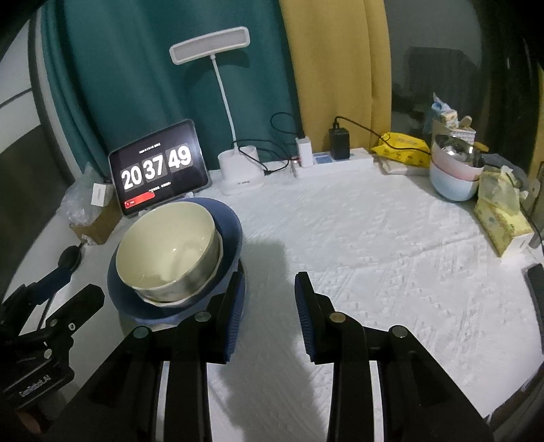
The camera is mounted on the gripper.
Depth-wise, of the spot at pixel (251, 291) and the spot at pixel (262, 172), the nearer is the spot at pixel (251, 291).
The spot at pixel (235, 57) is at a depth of 34.2 centimeters.
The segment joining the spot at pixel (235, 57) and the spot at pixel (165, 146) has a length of 26.2 centimeters.
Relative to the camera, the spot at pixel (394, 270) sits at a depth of 23.6 centimeters.
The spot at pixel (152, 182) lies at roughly 44.3 centimeters from the camera.
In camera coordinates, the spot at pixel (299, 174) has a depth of 44.6 centimeters.
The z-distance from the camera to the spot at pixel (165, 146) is 43.8 centimeters.
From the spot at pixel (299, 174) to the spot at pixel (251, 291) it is 28.1 centimeters.
